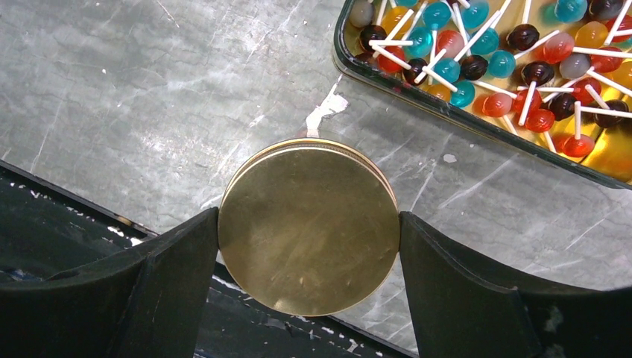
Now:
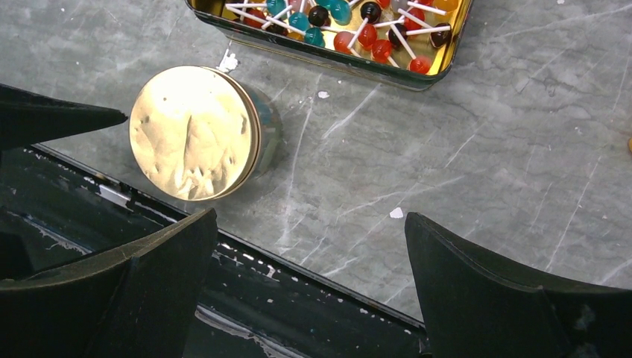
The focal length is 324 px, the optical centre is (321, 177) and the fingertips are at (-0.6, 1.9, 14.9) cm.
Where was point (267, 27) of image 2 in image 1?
[419, 80]
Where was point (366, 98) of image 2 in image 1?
[498, 168]
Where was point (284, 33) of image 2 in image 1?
[424, 84]
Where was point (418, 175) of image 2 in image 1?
[535, 256]
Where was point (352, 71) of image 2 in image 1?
[492, 138]
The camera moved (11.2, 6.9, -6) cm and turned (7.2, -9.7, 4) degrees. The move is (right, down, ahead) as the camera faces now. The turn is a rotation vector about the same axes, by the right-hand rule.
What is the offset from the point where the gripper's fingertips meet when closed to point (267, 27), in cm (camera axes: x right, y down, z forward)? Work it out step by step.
In image 1: (419, 80)
Lens distortion: small
With the camera's turn undone = (419, 80) rotated by (-7.2, 9.7, -4) degrees = (472, 109)
Shift in x = 472 − 267 = 205 px
Pixels from centre = 472 − 321 = 151 px
Depth = (focal length × move right − pixels from centre × move ahead) ÷ shift = (324 × 11.2 − 151 × (-6)) ÷ 205 = (3628.8 − (-906)) ÷ 205 = 4534.8 ÷ 205 = 22.1 cm
Right of the camera = (x − centre x) × depth ÷ focal length = (267 − 321) × 22.1 ÷ 324 = -3.7 cm
Down from the camera = (y − centre y) × depth ÷ focal length = (27 − 177) × 22.1 ÷ 324 = -10.2 cm
From the fingertips = (right, down, depth) − fingertips = (-3.7, -10.2, 22.1) − (-0.6, 1.9, 14.9) = (-3.1, -12.1, 7.2) cm
If I closed now, would that point be between the fingertips? no
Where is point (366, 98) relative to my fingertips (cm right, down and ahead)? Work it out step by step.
In image 1: (498, 168)
Lens distortion: small
With the camera's turn undone = (498, 168) rotated by (-7.2, 9.7, -4) degrees = (578, 194)
Shift in x = 578 − 366 = 212 px
Pixels from centre = 578 − 321 = 257 px
Depth = (focal length × move right − pixels from centre × move ahead) ÷ shift = (324 × 11.2 − 257 × (-6)) ÷ 212 = (3628.8 − (-1542)) ÷ 212 = 5170.8 ÷ 212 = 24.4 cm
Right of the camera = (x − centre x) × depth ÷ focal length = (366 − 321) × 24.4 ÷ 324 = 3.4 cm
Down from the camera = (y − centre y) × depth ÷ focal length = (98 − 177) × 24.4 ÷ 324 = -5.9 cm
From the fingertips = (right, down, depth) − fingertips = (3.4, -5.9, 24.4) − (-0.6, 1.9, 14.9) = (4.0, -7.8, 9.5) cm
If I closed now, would that point be between the fingertips? no
